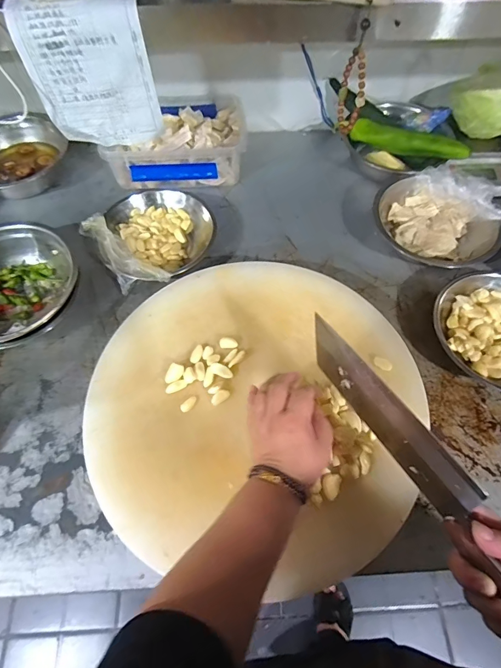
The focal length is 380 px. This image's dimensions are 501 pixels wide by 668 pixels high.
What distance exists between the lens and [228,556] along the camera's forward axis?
289 mm

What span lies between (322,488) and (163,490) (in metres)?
0.180

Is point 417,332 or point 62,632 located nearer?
point 417,332

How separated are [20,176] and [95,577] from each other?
2.251 ft

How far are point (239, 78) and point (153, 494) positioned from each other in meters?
0.711

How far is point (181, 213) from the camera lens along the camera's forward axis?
670mm

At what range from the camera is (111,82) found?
1.409 feet

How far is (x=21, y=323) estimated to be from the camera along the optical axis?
22.64 inches

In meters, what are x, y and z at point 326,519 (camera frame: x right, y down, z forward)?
(0.084, 0.203, 0.420)

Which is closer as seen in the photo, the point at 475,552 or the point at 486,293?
the point at 475,552

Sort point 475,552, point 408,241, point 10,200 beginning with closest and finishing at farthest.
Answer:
point 475,552 < point 408,241 < point 10,200

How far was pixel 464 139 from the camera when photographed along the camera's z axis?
73.9cm

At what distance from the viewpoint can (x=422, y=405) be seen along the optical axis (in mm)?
478

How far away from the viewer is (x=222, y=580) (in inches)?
10.98

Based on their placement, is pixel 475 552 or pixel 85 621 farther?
pixel 85 621

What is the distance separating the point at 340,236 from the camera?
2.197 feet

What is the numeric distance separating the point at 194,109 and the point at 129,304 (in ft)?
1.335

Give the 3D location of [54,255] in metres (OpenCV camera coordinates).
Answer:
(-0.311, -0.125, 0.610)

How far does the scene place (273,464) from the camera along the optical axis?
0.375m

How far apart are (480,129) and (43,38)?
69.3 centimetres

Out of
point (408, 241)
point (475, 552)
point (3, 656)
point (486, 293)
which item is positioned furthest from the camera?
point (3, 656)

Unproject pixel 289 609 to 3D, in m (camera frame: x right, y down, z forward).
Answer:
(0.107, 0.757, 1.057)

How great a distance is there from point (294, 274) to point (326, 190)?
25.2 cm
